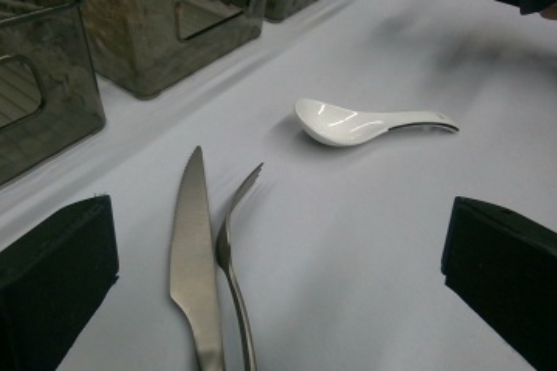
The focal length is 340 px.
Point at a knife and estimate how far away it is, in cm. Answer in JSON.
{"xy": [192, 282], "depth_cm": 15.3}
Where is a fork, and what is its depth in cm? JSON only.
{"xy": [223, 246], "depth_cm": 16.3}
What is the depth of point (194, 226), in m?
0.172
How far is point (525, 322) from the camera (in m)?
0.066
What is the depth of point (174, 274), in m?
0.154
